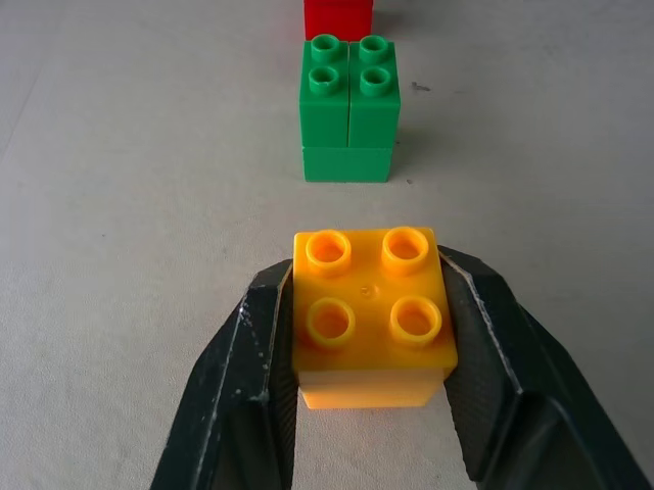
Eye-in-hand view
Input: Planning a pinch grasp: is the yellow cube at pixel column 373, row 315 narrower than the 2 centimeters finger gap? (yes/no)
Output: No
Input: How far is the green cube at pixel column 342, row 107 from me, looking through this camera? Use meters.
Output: 0.124 meters
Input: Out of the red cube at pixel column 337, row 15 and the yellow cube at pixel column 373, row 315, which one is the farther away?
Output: The red cube
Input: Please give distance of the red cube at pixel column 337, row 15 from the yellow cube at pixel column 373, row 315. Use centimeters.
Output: 15.0 centimeters
